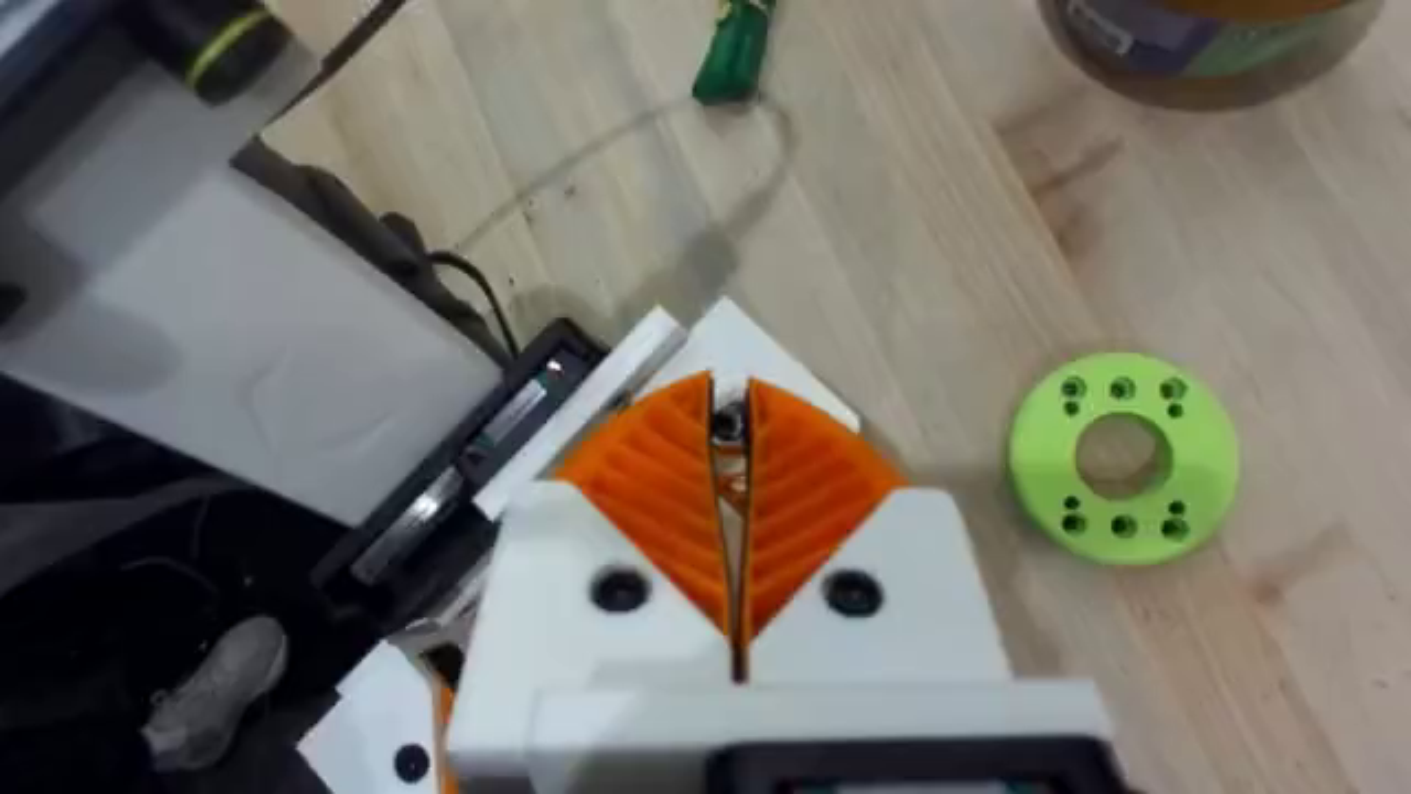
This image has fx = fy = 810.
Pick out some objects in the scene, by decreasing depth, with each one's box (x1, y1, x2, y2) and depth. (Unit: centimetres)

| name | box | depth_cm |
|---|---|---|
| gray shoe | [141, 615, 287, 772] | 127.2 |
| green brush | [692, 0, 778, 106] | 38.3 |
| lime green plastic ring | [1010, 353, 1239, 565] | 33.3 |

